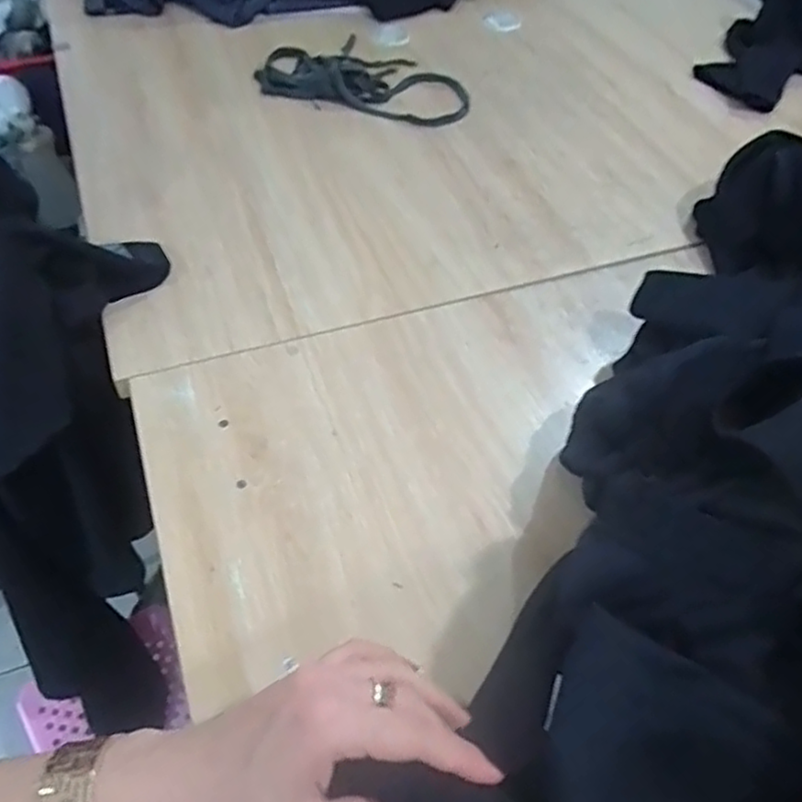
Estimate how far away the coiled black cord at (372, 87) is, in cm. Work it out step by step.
Opposite edges: (266, 58), (470, 100)
Real size ≈ 30.0 cm
Size in the image = √((470 − 266)² + (100 − 58)²) = 208 px
Focal length ≈ 690 px
Depth = focal length × real size / size in the image = 690 × 30.0 / 208 = 99.5 cm
